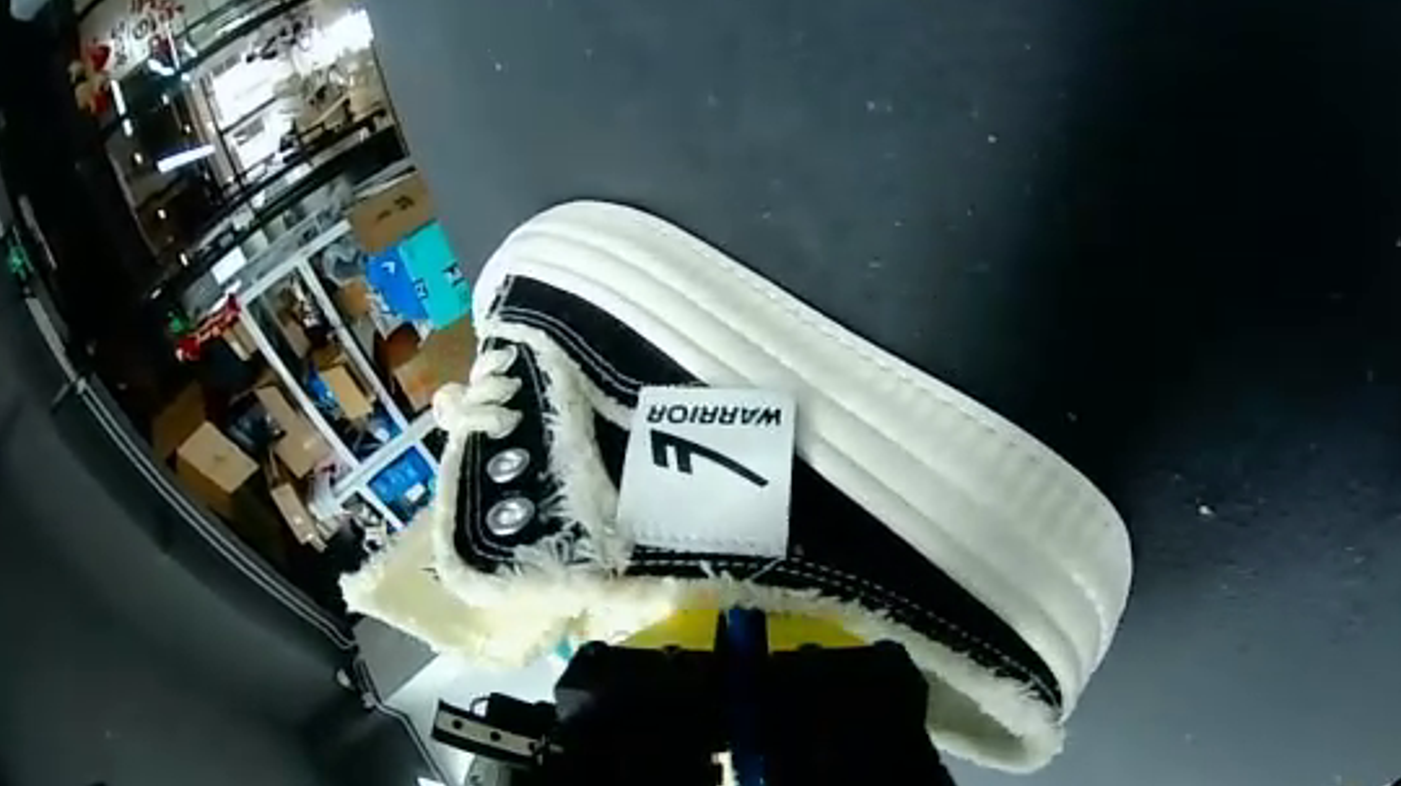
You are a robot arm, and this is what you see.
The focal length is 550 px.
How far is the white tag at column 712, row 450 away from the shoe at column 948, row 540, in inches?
2.0 inches
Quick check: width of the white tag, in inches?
1.3 inches
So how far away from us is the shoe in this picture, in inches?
3.8 inches
